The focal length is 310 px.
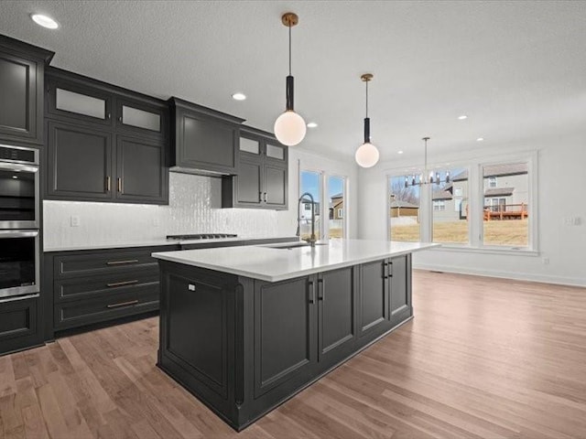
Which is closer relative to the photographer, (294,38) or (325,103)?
(294,38)

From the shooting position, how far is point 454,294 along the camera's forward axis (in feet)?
15.4

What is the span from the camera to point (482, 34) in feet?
7.97

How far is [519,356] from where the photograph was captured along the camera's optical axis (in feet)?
8.52

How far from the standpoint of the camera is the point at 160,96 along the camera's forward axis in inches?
145

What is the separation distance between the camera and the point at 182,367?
2.13 m

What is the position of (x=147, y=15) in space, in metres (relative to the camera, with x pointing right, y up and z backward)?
(-1.04, 1.47, -2.22)

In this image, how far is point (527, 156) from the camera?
5770mm

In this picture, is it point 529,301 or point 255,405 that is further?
point 529,301

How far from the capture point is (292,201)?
6.24 metres

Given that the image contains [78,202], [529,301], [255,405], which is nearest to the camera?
[255,405]

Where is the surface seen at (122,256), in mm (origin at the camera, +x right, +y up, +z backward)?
(-1816, -394, -3283)

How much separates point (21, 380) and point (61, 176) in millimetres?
1826

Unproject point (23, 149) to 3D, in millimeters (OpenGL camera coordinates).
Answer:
(-2316, 602, -2652)

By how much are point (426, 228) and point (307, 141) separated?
138 inches

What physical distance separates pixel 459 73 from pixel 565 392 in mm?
2813

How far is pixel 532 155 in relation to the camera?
18.8 ft

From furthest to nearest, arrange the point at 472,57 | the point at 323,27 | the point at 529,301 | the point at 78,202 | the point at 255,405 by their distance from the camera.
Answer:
the point at 529,301
the point at 78,202
the point at 472,57
the point at 323,27
the point at 255,405

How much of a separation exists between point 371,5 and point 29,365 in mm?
3692

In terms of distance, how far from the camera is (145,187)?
368 cm

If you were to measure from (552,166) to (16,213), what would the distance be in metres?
7.61

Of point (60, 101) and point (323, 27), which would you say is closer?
point (323, 27)

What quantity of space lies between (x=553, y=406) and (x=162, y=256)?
2.70 m
